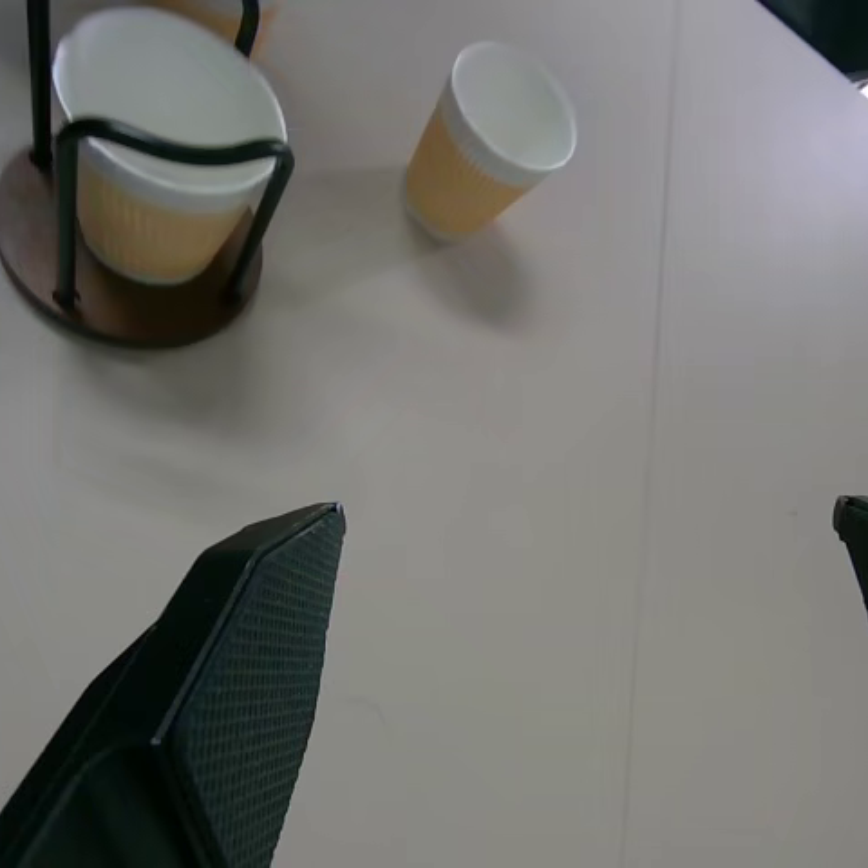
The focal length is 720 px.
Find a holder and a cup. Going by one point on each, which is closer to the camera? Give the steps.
Holder: pixel (49, 266), depth ≈ 28.5 cm
Cup: pixel (500, 131), depth ≈ 36.6 cm
Compare the depths: 28.5 < 36.6
Answer: holder
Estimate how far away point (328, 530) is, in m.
0.10
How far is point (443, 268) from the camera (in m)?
0.41
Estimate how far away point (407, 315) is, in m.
0.38
